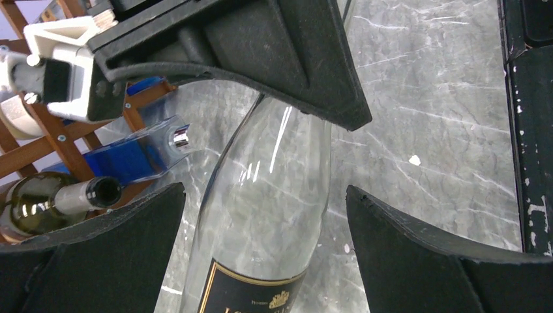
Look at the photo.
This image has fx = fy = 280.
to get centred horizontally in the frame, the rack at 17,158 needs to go right.
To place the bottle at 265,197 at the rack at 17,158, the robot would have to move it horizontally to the left in the image.
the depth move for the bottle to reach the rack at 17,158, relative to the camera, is farther
